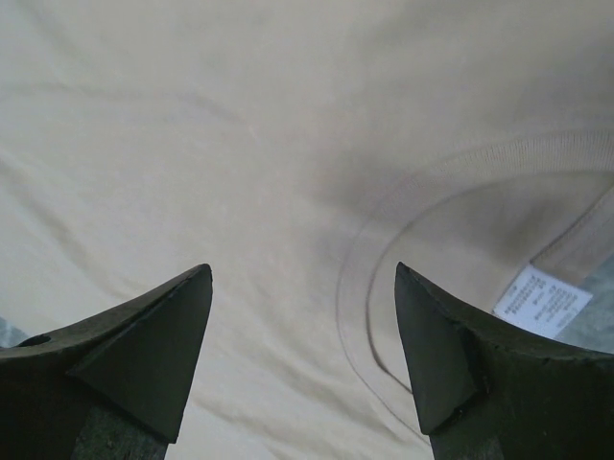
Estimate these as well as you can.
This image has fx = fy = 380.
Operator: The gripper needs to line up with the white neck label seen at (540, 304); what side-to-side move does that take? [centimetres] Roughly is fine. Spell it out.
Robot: twelve centimetres to the right
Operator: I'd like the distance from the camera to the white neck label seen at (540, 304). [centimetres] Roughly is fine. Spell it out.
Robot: nineteen centimetres
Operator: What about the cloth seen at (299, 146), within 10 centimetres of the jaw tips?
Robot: yes
